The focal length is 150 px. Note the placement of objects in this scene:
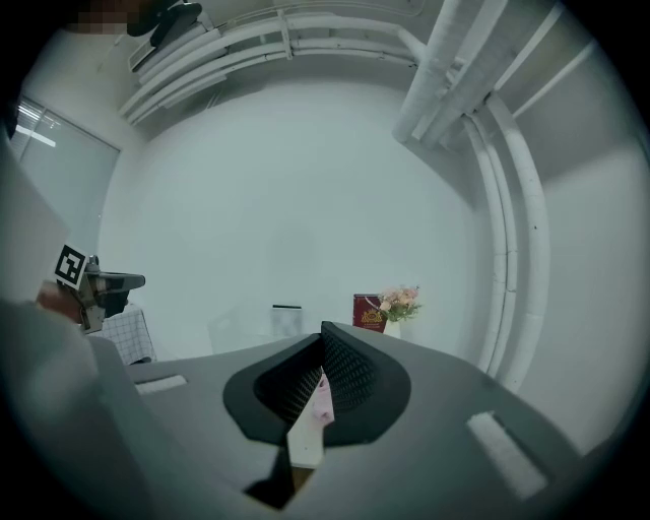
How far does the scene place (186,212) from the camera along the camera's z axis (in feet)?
2.684

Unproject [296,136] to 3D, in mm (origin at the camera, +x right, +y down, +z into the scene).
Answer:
(-177, -753, 812)

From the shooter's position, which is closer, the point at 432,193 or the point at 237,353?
the point at 237,353

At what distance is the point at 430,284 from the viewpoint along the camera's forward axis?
0.758m

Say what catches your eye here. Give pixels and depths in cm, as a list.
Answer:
- red box [370, 312]: 72.7 cm

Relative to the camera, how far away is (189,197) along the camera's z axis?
2.698ft

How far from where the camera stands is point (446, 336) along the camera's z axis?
0.742m

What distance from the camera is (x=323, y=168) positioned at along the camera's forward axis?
2.618 feet

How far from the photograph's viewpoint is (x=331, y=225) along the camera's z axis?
2.574ft

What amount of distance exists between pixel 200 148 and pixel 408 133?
4.822 ft

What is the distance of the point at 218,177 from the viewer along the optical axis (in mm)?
819

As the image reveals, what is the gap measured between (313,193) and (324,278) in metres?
0.459

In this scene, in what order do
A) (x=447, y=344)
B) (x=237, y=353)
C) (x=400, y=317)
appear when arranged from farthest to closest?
(x=447, y=344)
(x=400, y=317)
(x=237, y=353)

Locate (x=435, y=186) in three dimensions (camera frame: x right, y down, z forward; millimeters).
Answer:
(681, -432, 777)

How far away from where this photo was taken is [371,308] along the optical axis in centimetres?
72.8

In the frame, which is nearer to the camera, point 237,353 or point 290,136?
point 237,353

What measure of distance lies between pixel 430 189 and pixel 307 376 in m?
1.064

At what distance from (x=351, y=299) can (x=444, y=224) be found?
2.295 feet
